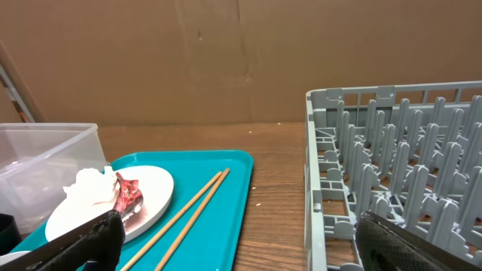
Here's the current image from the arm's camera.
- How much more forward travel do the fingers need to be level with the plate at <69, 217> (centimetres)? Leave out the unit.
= 21.6
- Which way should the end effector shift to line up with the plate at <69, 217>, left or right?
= left
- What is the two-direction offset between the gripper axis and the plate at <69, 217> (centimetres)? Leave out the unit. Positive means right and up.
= (-26.5, -20.3)
